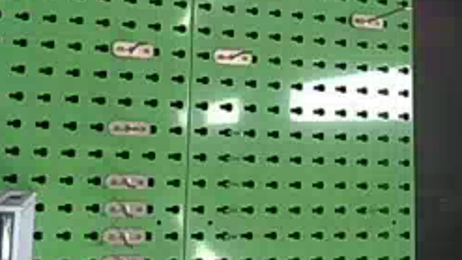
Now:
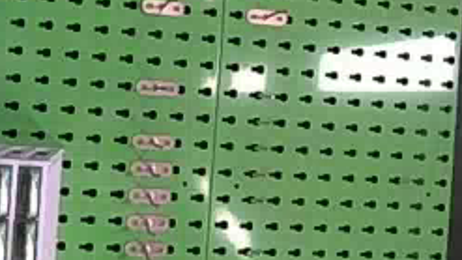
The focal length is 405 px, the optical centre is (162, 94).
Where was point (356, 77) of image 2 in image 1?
[319, 112]
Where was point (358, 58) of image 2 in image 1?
[320, 94]
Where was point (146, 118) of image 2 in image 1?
[119, 158]
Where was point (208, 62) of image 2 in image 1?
[178, 102]
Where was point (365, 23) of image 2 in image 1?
[325, 60]
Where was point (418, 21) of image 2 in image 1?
[373, 58]
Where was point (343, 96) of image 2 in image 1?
[308, 130]
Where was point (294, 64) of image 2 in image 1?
[260, 101]
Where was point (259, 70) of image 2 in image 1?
[227, 107]
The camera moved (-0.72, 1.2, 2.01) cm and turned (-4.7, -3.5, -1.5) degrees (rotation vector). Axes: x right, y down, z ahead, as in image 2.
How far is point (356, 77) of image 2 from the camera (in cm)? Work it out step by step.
In image 1: (319, 112)
Lens distortion: small
With the camera's turn undone = (319, 112) rotated by (4.7, 3.5, 1.5) degrees = (348, 83)
Parallax in x = 348 - 356 = -8 px, too small to triangulate
Depth by eye: about 80.5 cm
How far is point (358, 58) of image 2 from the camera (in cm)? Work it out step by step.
In image 1: (320, 94)
Lens distortion: small
With the camera's turn undone = (320, 94) rotated by (4.7, 3.5, 1.5) degrees = (350, 65)
Parallax in x = 350 - 358 = -8 px, too small to triangulate
Depth by eye: about 78.8 cm
